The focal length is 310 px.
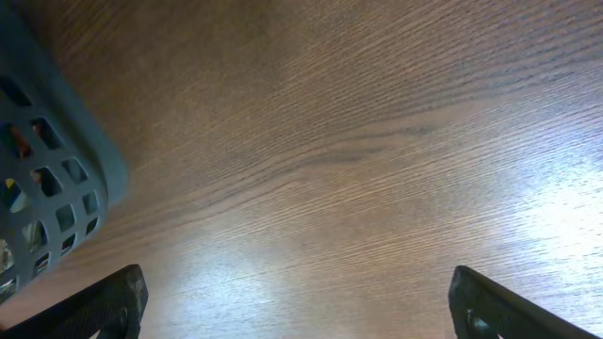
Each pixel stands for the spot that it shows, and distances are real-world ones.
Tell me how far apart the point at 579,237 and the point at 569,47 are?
122mm

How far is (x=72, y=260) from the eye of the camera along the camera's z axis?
1.231ft

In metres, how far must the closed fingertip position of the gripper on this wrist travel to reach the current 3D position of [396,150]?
0.144

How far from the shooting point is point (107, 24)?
0.241m

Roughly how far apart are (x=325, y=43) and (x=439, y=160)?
0.358 feet

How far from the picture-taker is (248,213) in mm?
270

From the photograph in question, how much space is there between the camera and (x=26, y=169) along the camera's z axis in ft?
0.680

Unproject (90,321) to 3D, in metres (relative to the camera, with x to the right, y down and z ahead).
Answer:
(-0.048, 0.036, 0.070)

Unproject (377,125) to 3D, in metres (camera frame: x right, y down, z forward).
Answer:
(0.054, -0.029, 0.210)

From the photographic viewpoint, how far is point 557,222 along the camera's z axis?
199mm

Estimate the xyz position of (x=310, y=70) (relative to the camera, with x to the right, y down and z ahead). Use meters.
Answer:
(0.008, -0.067, 0.209)

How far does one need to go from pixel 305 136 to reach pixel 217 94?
0.250 ft

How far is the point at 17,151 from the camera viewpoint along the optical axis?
208mm

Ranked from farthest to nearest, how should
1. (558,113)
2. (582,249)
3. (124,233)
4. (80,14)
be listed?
(124,233) → (80,14) → (582,249) → (558,113)

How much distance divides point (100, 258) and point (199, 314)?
13.6 cm

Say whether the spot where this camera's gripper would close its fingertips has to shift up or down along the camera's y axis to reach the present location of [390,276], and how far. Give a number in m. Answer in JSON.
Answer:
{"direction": "down", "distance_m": 0.054}

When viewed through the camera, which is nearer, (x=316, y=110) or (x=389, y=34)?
(x=389, y=34)

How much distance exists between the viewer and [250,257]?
0.288 m

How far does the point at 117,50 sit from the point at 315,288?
0.265 m

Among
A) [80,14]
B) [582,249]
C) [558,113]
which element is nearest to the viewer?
[558,113]

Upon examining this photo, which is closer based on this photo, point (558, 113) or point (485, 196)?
point (558, 113)

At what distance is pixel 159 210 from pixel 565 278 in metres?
0.336

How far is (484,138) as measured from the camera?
0.193 m

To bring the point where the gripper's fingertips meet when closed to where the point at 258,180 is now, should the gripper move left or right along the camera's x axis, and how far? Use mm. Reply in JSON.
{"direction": "left", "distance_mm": 33}

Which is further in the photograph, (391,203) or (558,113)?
(391,203)

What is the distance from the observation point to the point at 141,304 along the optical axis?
0.093m

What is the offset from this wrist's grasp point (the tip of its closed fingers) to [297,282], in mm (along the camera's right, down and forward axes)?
(-1, 71, 188)
